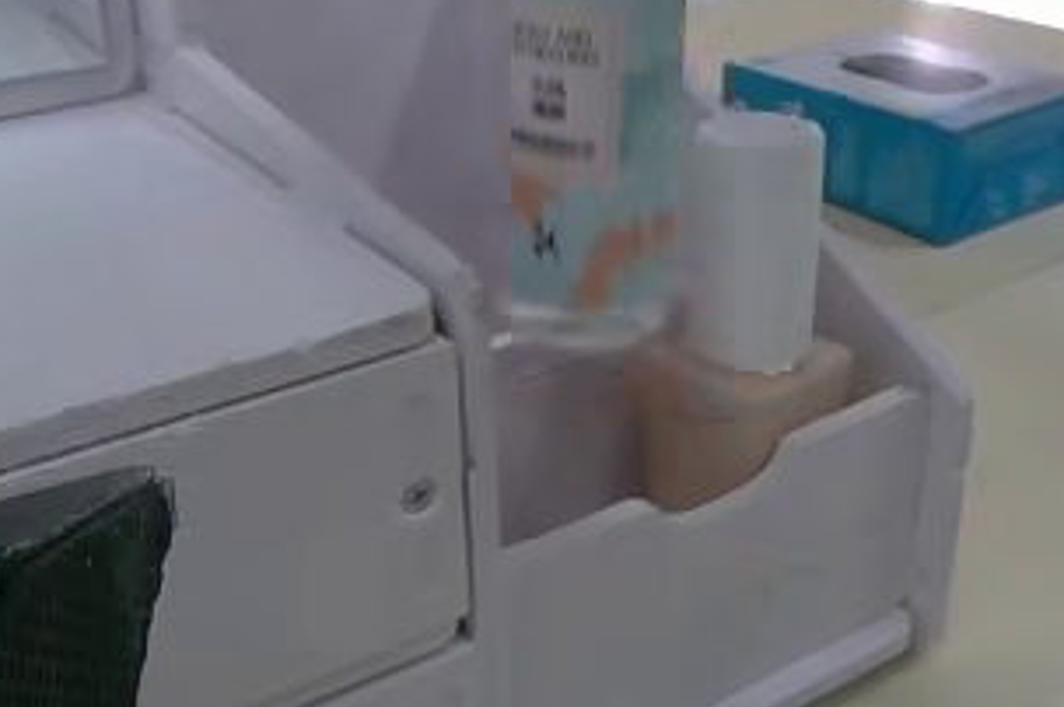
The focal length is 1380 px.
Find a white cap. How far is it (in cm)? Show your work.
Location: (757, 162)
Opposite edges: (742, 368), (758, 113)
Apparent span = √((758 - 742)² + (368 - 113)²) = 256 px
Actual span ≈ 4.9 cm
Distance from the camera = focal length · actual span / apparent span = 1380 · 4.9 / 256 = 26.4 cm
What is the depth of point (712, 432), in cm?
26.8
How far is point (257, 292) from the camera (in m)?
0.21
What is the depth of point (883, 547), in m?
0.28
